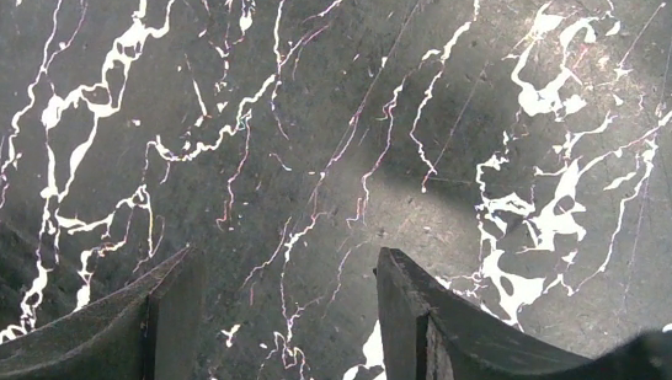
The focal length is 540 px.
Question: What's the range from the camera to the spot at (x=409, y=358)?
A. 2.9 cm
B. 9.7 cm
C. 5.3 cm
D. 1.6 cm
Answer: B

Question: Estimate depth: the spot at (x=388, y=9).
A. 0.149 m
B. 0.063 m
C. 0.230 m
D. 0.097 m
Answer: C

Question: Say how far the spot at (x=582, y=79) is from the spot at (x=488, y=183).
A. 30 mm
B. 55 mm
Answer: B

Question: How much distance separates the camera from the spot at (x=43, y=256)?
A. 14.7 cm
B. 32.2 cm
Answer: B

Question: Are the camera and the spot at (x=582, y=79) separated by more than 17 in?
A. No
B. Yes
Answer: A

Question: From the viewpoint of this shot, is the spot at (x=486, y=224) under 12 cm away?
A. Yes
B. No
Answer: B

